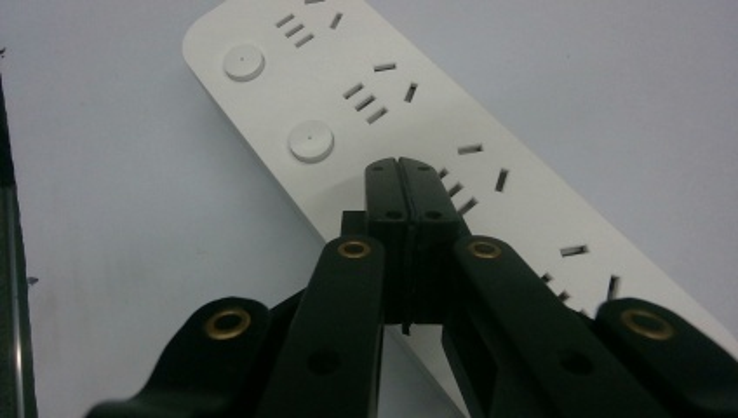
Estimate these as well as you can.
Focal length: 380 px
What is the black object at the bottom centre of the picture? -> It is a robotic gripper with its jaws closed.
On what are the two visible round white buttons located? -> On the white power strip.
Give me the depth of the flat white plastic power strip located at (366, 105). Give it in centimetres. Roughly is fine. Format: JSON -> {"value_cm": 13}
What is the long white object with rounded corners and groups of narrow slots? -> It is a power strip.
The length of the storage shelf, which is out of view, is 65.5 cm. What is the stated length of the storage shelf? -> The stated length of the storage shelf is 65.5 cm.
